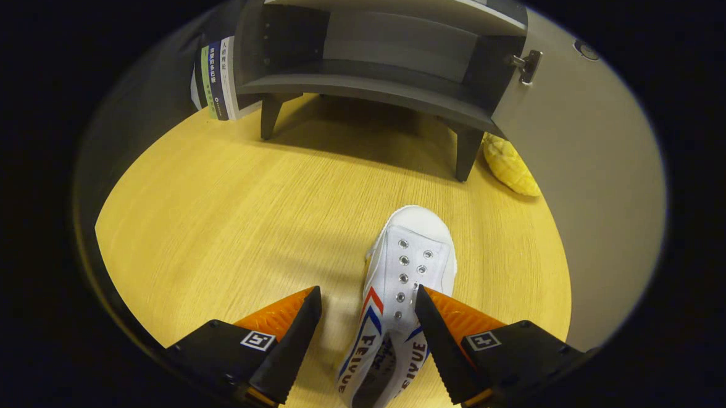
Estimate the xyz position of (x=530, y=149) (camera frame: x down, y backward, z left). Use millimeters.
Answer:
(-56, -121, -139)

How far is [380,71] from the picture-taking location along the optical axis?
0.258 meters

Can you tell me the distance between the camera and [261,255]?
177 millimetres

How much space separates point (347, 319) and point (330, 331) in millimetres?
20

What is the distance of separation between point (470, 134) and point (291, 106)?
1.221 ft

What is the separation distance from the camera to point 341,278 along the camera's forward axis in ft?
0.559

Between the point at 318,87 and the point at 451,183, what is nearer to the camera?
the point at 318,87

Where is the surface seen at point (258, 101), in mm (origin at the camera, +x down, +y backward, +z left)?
(-271, -362, 241)

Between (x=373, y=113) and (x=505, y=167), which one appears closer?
(x=505, y=167)

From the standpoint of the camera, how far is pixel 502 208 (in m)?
0.256

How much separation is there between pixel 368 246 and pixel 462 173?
0.630ft

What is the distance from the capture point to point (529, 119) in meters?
0.118

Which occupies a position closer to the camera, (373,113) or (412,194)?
(412,194)

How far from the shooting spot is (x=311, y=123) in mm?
334

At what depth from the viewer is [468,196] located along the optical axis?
25.9cm

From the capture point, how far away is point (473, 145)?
0.236 meters

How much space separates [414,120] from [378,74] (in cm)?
15.7

